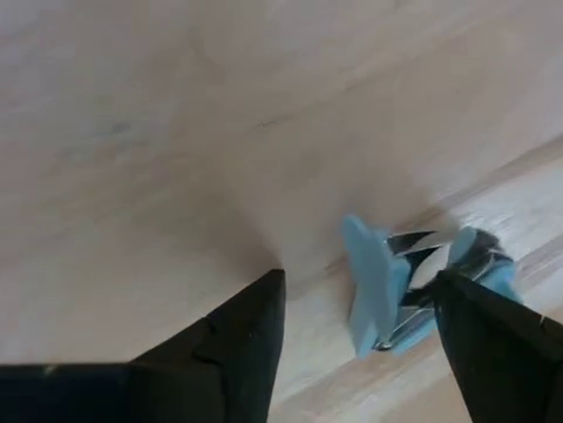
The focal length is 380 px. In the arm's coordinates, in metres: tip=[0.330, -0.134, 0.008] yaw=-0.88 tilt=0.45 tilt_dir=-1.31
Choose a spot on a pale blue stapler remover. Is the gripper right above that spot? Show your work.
Pale blue stapler remover: pixel (384, 293)
Going straight down, the gripper lands at: (348, 270)
Error right in the picture ≈ 0.007 m
Error up in the picture ≈ -0.002 m
Picture right, in the arm's axes = (cos(yaw), sin(yaw)) = (cos(-0.88), sin(-0.88)) = (0.637, -0.771)
Picture up, in the arm's axes = (-sin(yaw), cos(yaw)) = (0.771, 0.637)
Move = error right × picture right + error up × picture up = 0.007 × (0.637, -0.771) + (-0.002) × (0.771, 0.637) = (0.003, -0.007) m
Goal = tip + move = (0.330, -0.134) + (0.003, -0.007) = (0.333, -0.141) m
Length of the move = √(0.003² + (-0.007)²) = 0.008 m
Lined up (within 0.02 m)? 0.008 < 0.02, so yes
